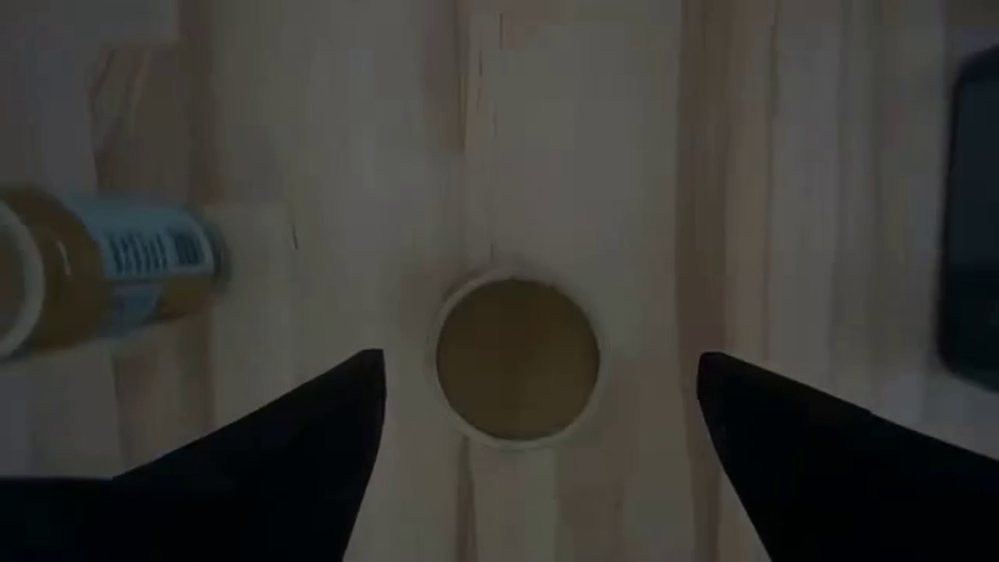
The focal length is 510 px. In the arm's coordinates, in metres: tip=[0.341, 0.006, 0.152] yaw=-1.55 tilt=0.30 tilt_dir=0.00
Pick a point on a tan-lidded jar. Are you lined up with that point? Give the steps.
Tan-lidded jar: pixel (519, 358)
Going straight down, the gripper lands at: (536, 332)
Error right in the image ≈ -0.005 m
Error up in the image ≈ -0.008 m
Image right, in the arm's axes = (cos(yaw), sin(yaw)) = (cos(-1.55), sin(-1.55)) = (0.021, -1.000)
Image up, in the arm's axes = (-sin(yaw), cos(yaw)) = (1.000, 0.021)
Move = error right · image right + error up · image up = -0.005 · (0.021, -1.000) + (-0.008) · (1.000, 0.021) = (-0.008, 0.005) m
Target = tip + move = (0.341, 0.006) + (-0.008, 0.005) = (0.333, 0.011) m
Distance to move = √((-0.008)² + 0.005²) = 0.009 m
Lined up (within 0.02 m)? 0.009 < 0.02, so yes
